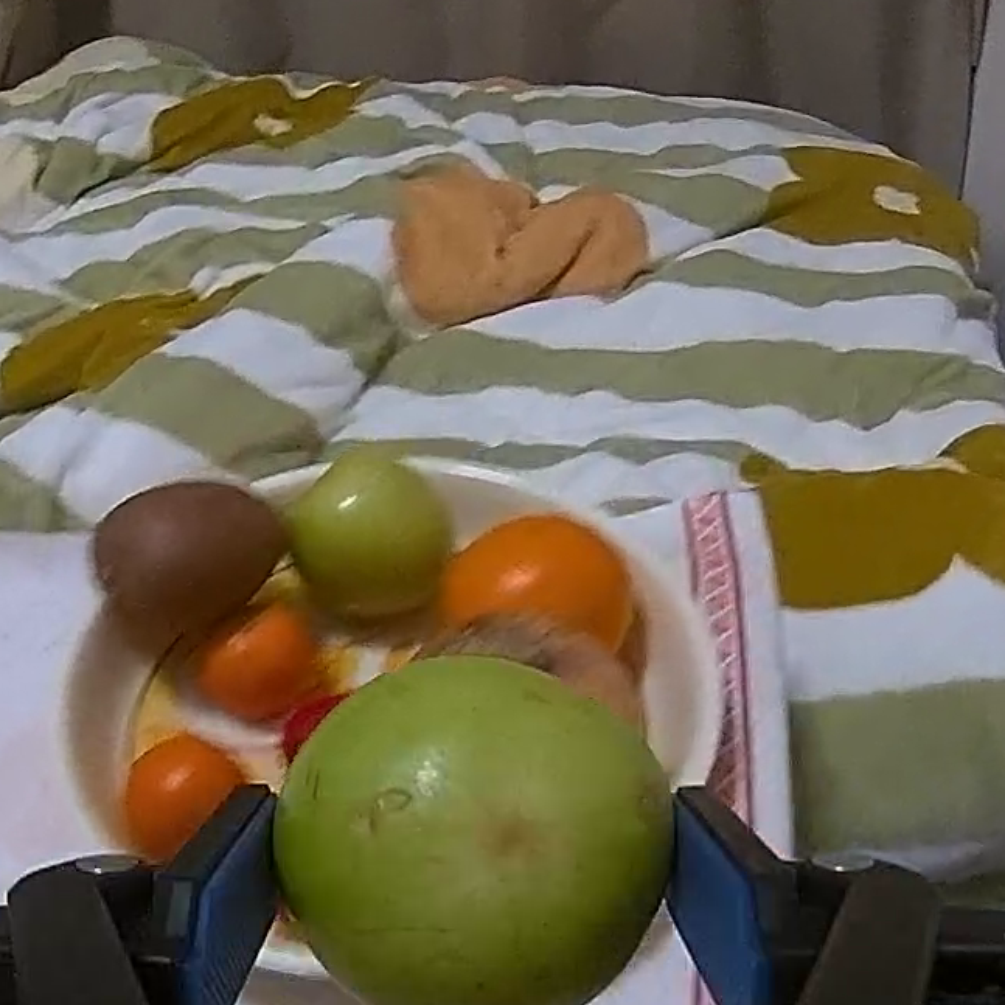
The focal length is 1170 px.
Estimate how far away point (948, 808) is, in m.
0.489
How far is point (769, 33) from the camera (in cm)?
136.3
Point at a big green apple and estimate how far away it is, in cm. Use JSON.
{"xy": [474, 844], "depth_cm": 11.5}
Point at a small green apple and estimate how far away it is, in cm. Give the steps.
Location: (367, 532)
Edges: (368, 452), (375, 623)
Size in the image = sqrt((375 - 368)^2 + (623 - 452)^2) = 171 px
True size ≈ 5.6 cm
Distance from the camera = focal length * true size / size in the image = 1170 * 5.6 / 171 = 38.3 cm
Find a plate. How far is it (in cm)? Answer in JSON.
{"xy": [699, 650], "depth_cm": 34.5}
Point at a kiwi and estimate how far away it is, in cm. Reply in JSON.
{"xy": [185, 550], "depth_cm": 34.0}
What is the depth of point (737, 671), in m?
0.375
